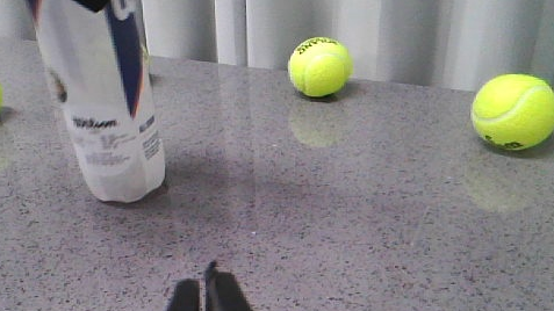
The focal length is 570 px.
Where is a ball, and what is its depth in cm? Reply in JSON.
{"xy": [516, 106], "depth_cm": 48.3}
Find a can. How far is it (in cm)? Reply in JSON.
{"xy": [90, 49], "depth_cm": 40.4}
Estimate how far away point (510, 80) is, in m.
0.497
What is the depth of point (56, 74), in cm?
42.6
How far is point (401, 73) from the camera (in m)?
0.677
